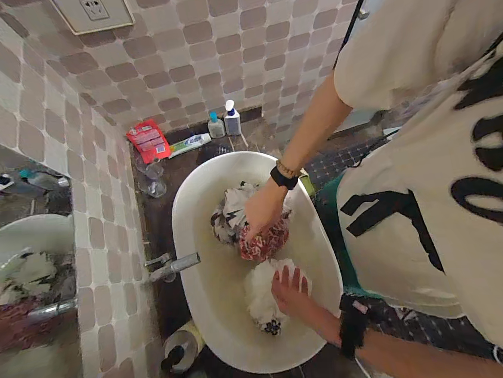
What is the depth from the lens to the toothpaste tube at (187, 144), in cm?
87.0
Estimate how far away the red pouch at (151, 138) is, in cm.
81.3
